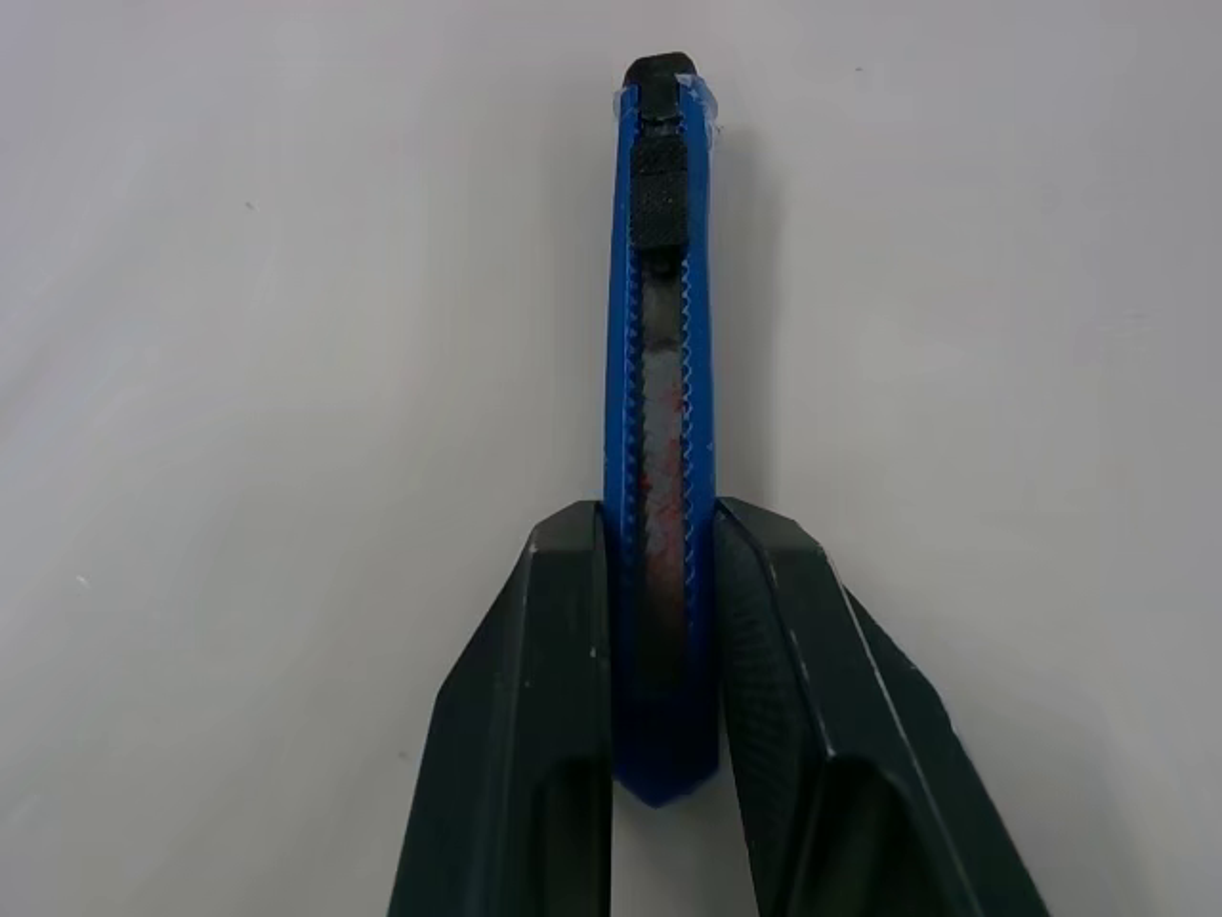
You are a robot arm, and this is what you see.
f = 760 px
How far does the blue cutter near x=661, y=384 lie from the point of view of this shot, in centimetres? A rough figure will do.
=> 10
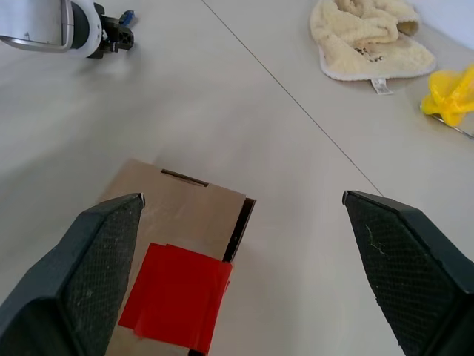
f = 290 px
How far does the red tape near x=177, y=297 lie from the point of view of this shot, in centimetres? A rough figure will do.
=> 14
